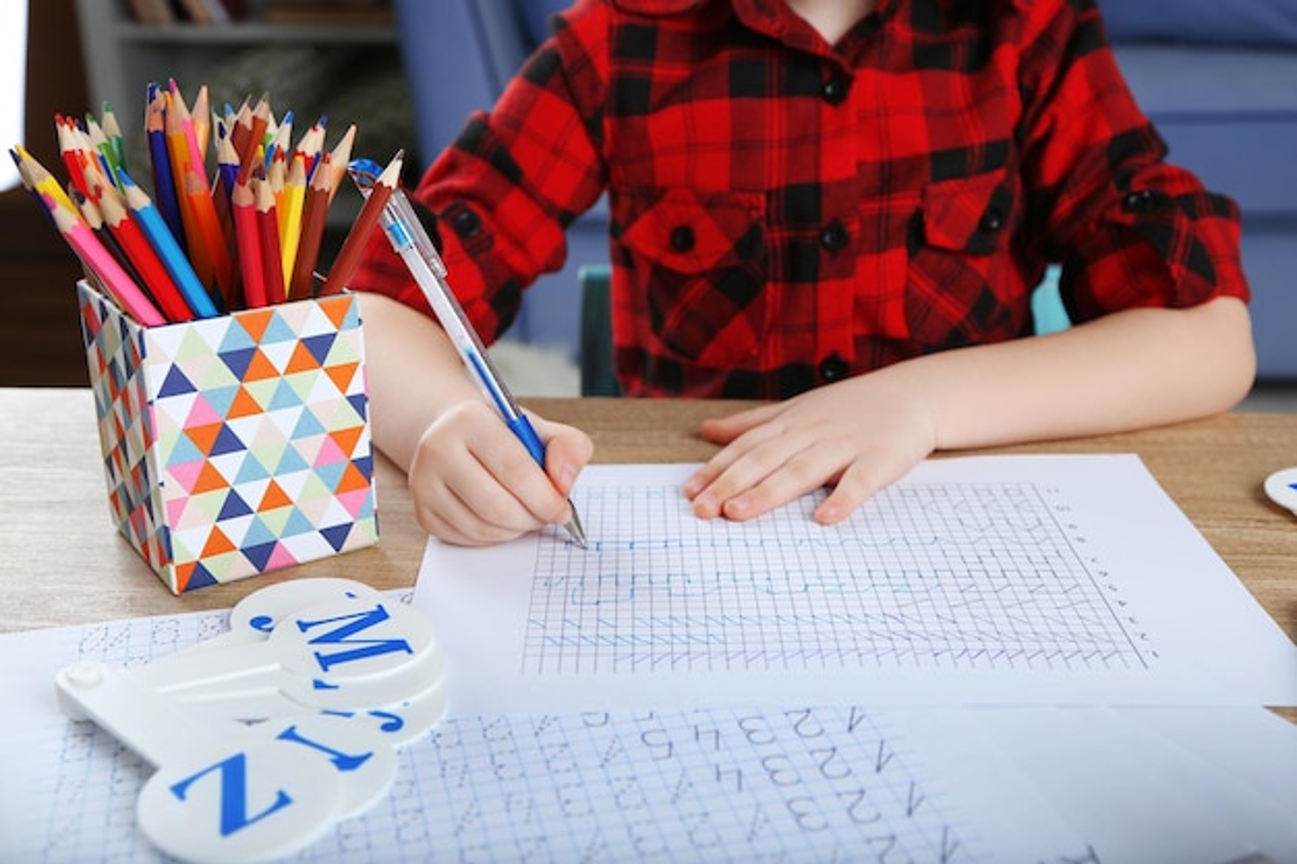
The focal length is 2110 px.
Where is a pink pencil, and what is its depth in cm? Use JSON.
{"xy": [104, 266], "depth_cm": 70.9}
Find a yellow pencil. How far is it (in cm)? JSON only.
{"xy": [293, 214], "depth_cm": 73.6}
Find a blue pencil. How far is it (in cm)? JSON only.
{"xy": [162, 164], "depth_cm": 72.5}
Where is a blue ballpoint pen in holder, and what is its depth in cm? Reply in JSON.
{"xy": [452, 313], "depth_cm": 76.9}
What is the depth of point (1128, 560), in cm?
77.5
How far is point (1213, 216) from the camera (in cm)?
99.7
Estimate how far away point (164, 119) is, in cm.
72.3
